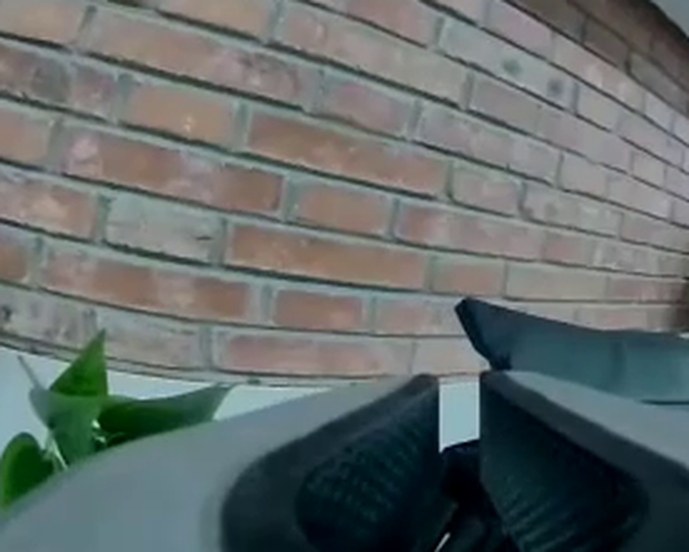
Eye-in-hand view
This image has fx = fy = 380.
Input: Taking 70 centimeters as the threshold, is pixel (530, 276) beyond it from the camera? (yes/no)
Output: No
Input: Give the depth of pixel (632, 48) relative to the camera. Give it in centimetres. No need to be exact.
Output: 43
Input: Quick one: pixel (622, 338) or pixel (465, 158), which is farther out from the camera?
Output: pixel (465, 158)
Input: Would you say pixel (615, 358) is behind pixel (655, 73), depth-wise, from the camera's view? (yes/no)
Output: No
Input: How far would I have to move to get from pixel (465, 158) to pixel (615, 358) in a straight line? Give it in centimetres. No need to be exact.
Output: 32
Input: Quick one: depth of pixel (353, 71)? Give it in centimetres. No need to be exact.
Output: 37
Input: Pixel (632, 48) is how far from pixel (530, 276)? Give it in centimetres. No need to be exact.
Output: 44
